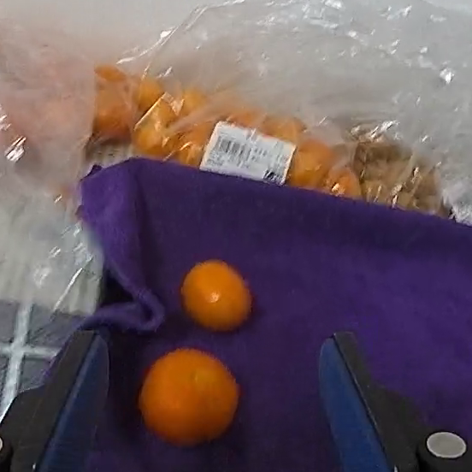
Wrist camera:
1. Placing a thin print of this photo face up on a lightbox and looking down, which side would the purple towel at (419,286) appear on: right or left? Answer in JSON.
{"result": "right"}
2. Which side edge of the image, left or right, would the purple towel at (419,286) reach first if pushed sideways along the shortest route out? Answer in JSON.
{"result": "right"}
